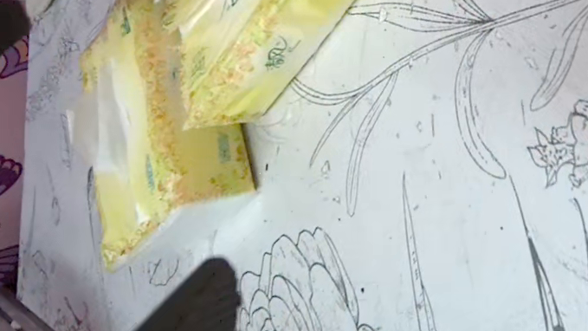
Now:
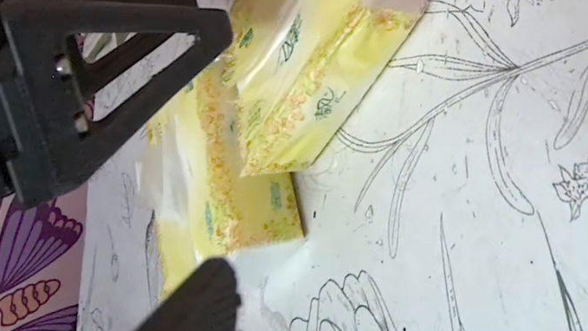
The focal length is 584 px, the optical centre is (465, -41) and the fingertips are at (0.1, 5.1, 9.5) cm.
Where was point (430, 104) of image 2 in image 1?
[393, 56]
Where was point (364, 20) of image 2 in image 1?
out of view
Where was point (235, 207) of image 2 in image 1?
[179, 161]
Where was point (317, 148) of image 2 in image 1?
[269, 99]
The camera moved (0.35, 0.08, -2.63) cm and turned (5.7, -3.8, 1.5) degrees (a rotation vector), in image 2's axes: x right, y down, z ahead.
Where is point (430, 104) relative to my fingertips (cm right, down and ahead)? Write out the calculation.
Same point in image 1: (393, 56)
Lens distortion: small, but non-square pixels can throw off triangulation
Depth by eye ≈ 27.0 cm
Right of the camera ≈ -1.6 cm
Down from the camera ≈ 6.2 cm
From the fingertips = (right, down, depth) − fingertips = (-1.6, 6.2, 27.0) − (0.1, 5.1, 9.5) = (-1.7, 1.1, 17.5) cm
Between the fingers? no
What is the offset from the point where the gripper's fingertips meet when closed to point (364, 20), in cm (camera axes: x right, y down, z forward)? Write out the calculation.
Same point in image 1: out of view, so can't triangulate
Depth by eye ≈ 25.5 cm
Right of the camera ≈ -4.4 cm
Down from the camera ≈ 2.5 cm
From the fingertips = (right, down, depth) − fingertips = (-4.4, 2.5, 25.5) − (0.1, 5.1, 9.5) = (-4.5, -2.6, 16.0) cm
Between the fingers? no
